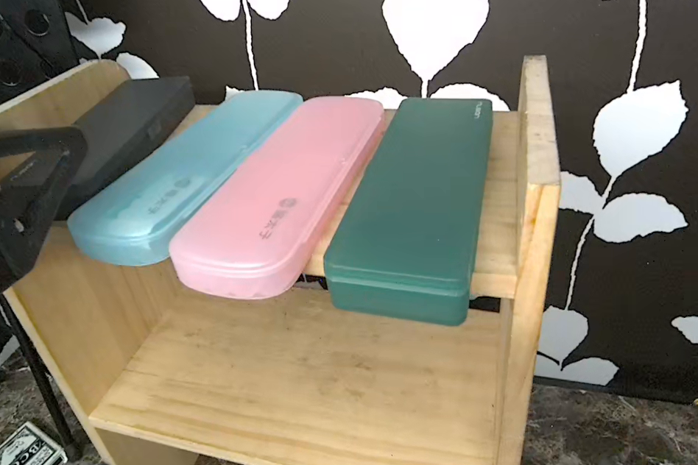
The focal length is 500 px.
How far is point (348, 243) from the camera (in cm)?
24.2
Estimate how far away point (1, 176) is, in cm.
25.5
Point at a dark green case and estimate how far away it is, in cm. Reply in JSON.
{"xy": [400, 260], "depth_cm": 23.1}
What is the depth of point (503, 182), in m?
0.306
